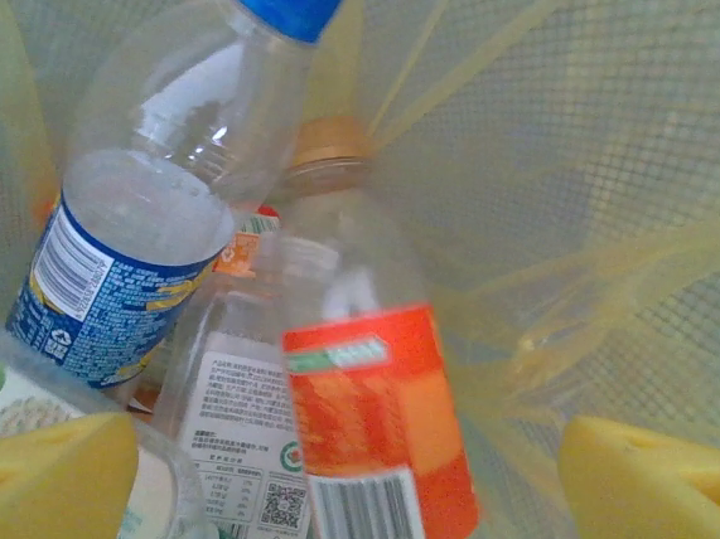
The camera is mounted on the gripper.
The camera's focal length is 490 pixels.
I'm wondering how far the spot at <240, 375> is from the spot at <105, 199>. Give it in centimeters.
Roughly 8.8 cm.
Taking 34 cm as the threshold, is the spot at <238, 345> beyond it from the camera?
No
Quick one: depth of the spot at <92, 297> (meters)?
Maybe 0.152 m.
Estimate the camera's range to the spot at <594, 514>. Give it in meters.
About 0.085 m from the camera.
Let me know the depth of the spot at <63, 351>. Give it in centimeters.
Estimated at 15.9 cm.
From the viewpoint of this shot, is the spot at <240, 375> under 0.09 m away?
No
